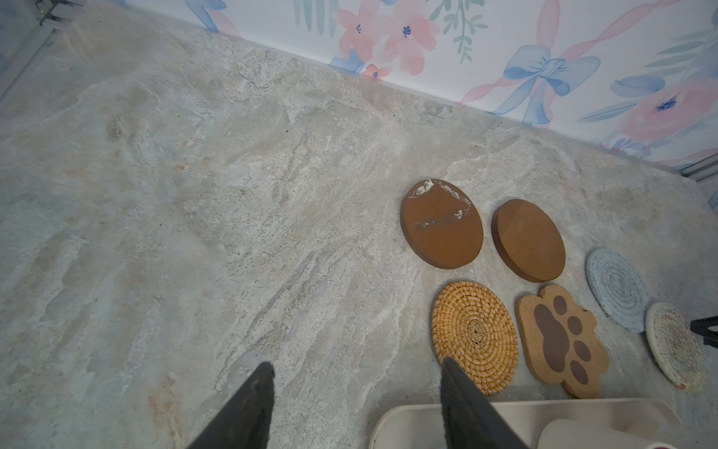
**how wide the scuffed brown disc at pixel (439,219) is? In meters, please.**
0.108 m.

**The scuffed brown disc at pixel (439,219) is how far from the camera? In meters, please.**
0.305 m.

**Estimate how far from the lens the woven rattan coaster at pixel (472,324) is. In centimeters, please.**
27.4 cm.

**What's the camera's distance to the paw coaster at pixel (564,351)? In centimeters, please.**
29.5 cm.

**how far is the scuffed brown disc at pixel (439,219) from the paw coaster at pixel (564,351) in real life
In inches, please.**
8.0 in.

